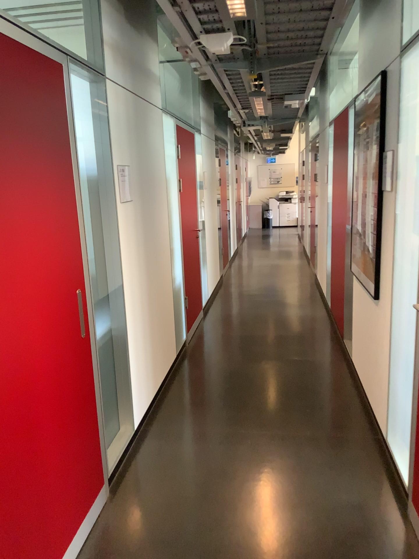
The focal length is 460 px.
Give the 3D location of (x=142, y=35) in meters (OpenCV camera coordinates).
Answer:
(-0.47, -1.67, 3.25)

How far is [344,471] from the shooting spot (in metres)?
2.52

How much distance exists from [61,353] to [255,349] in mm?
2697

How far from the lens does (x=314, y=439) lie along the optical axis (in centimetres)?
285

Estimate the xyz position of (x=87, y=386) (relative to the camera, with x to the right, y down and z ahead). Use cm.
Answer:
(-57, 54, 220)

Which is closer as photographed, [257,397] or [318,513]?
[318,513]

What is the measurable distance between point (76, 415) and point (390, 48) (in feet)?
7.71

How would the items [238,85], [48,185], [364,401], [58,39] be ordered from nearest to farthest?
[48,185] → [58,39] → [364,401] → [238,85]

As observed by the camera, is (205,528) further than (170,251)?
No

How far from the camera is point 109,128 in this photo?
258 centimetres

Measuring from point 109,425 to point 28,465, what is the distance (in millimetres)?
1043

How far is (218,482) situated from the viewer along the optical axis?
2.48 meters

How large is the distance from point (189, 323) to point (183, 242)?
89 centimetres

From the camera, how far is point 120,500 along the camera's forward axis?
238 centimetres

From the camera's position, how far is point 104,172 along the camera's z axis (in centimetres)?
252

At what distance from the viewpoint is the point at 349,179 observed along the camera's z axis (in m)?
3.65

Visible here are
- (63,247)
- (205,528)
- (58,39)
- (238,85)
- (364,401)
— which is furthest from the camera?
(238,85)

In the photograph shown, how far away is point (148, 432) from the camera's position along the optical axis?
2998mm

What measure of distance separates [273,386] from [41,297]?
228 cm

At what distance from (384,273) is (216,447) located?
4.66ft

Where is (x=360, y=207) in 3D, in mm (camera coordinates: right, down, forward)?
(1056, -459, 3232)

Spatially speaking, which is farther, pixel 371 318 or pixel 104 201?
pixel 371 318

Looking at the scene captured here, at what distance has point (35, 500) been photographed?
172 cm
